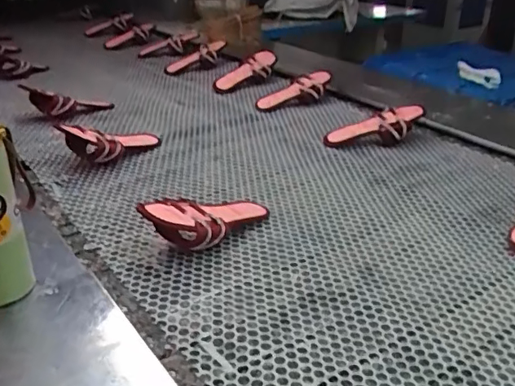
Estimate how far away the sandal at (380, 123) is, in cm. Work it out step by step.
Edges: (326, 145), (423, 106)
True size ≈ 23.2 cm
Size in the image = √((423 − 326)² + (145 − 106)²) = 105 px
Focal length ≈ 530 px
Depth = focal length × true size / size in the image = 530 × 23.2 / 105 = 117.1 cm
